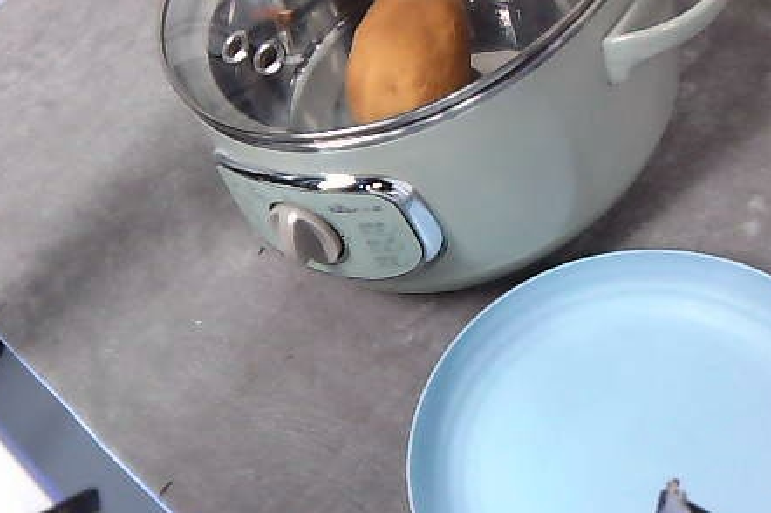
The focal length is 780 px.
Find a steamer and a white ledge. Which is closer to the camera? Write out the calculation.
Steamer: at (545, 152), depth ≈ 33.8 cm
White ledge: at (23, 468), depth ≈ 48.8 cm
Compare the depths: 33.8 < 48.8
Answer: steamer
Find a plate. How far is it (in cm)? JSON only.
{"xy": [649, 396], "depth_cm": 36.3}
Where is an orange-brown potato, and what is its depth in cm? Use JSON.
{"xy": [409, 47], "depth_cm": 37.8}
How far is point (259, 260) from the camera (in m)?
0.49
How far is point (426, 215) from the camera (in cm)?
34.8
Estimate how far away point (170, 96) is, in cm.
59.8
